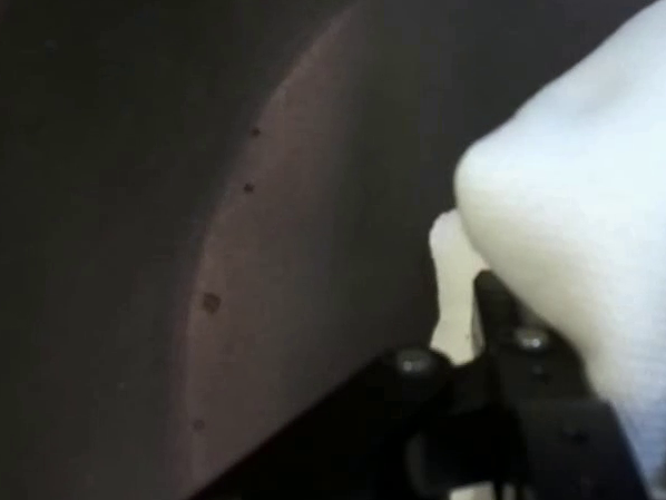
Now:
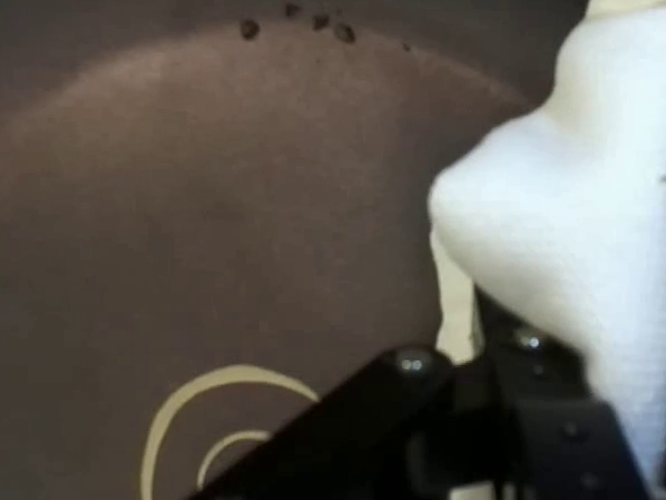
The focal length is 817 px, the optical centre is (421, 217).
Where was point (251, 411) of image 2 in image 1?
hidden
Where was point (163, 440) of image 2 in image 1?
hidden
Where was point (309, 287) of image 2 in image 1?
out of view
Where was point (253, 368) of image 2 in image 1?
hidden
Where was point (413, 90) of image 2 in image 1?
out of view
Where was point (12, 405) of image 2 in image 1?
hidden
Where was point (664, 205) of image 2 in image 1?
moved
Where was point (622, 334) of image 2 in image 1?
moved
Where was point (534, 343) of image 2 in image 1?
on the gripper
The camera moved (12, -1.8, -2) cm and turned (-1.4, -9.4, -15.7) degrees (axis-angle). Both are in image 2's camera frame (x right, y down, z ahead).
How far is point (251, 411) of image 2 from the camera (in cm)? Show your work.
In image 1: hidden, so can't triangulate
Estimated depth ≈ 19.7 cm
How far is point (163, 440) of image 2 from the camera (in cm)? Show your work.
In image 1: hidden, so can't triangulate
Estimated depth ≈ 20.2 cm
